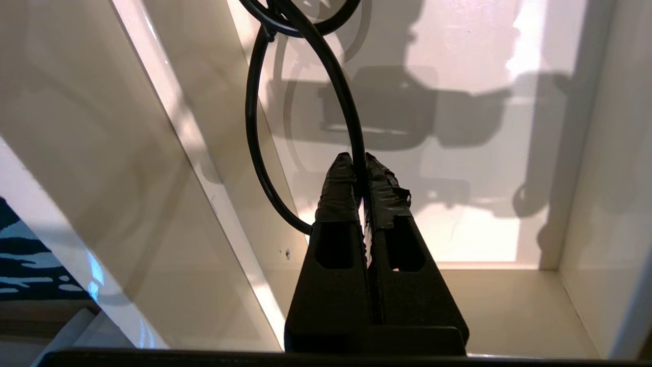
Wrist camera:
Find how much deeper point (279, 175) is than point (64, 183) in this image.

~12.3 centimeters.

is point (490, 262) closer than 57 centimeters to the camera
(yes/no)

Yes.

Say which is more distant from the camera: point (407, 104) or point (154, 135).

Point (407, 104).

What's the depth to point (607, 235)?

~16.6 centimeters.

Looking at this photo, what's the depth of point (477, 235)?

~22.8 centimeters.

